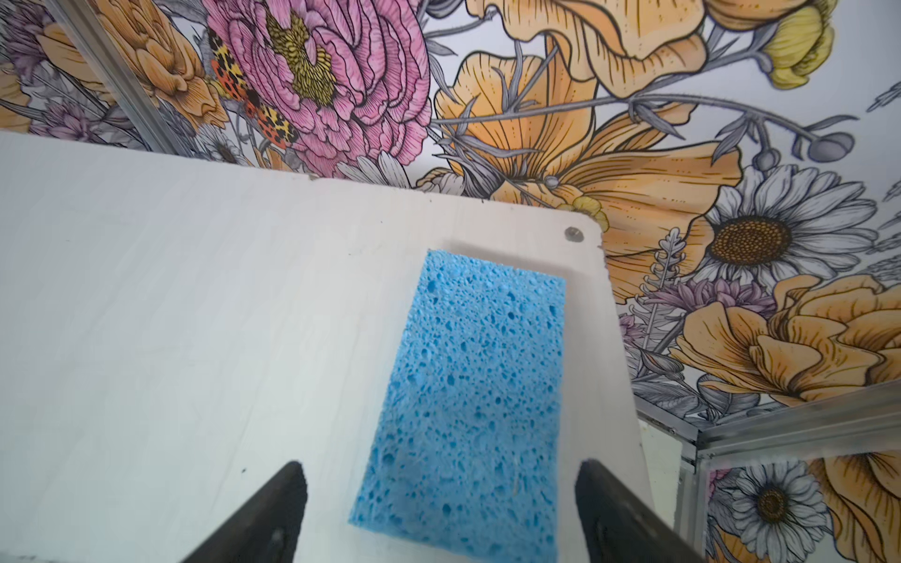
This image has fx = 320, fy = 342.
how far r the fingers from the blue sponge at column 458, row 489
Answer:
roughly 2.9 cm
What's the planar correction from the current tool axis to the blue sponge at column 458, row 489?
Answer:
right by 0.7 cm, then down by 2.5 cm
